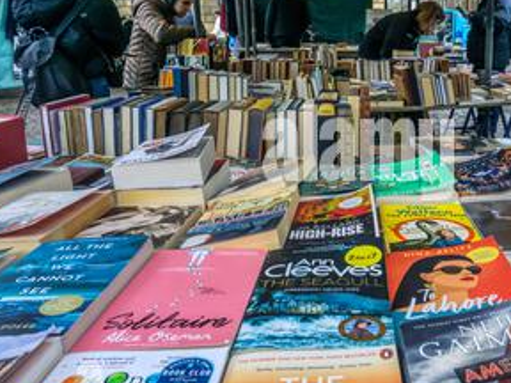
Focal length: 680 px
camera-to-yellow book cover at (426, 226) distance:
77.5 cm
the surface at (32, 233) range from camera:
68.9 cm
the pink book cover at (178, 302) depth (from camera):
61.1 cm
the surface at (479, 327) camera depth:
57.4 cm
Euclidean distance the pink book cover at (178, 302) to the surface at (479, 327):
26.8 cm
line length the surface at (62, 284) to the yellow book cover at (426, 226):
38.4 cm
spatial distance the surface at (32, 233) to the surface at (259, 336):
28.6 cm
